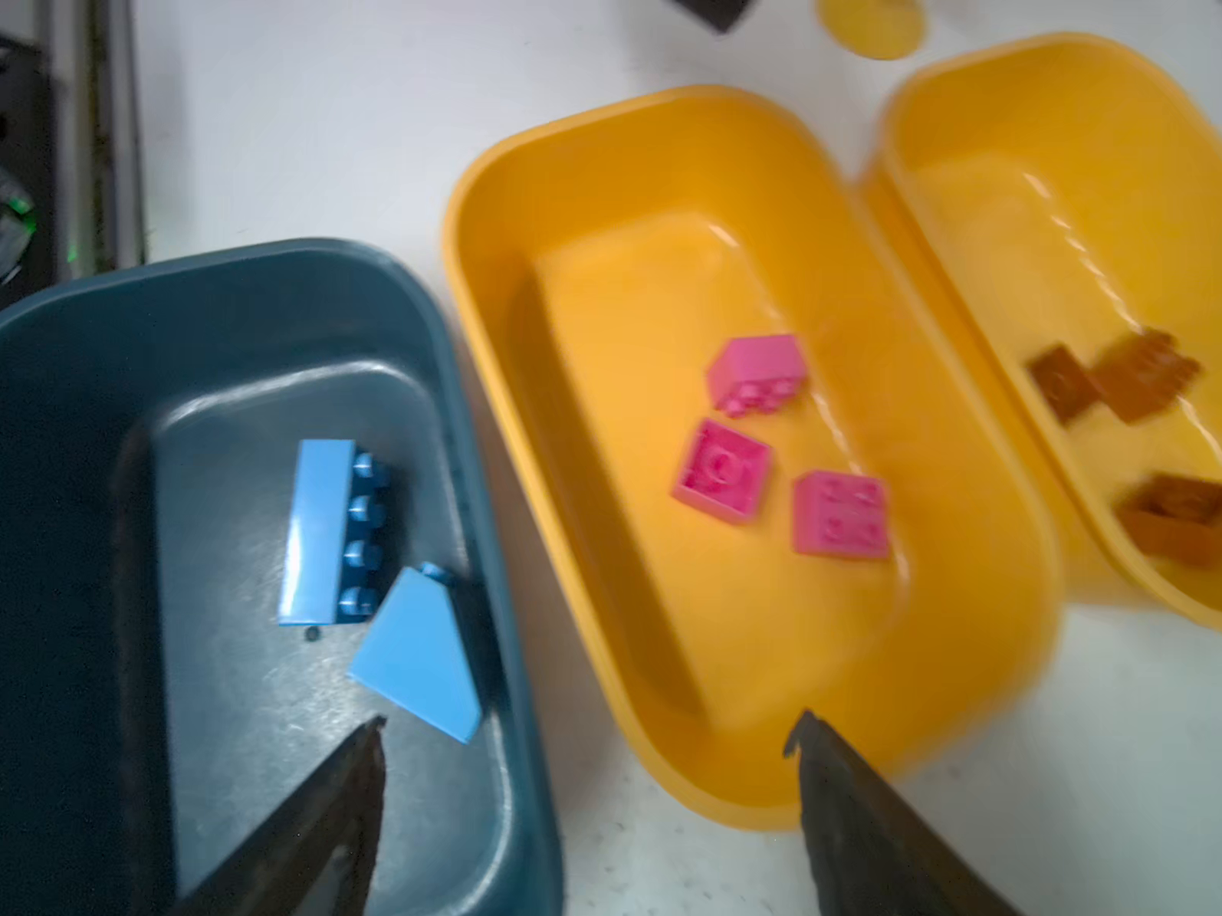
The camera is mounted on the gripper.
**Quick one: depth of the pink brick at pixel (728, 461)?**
Close to 220 millimeters.

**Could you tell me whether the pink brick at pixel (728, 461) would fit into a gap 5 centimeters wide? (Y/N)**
Y.

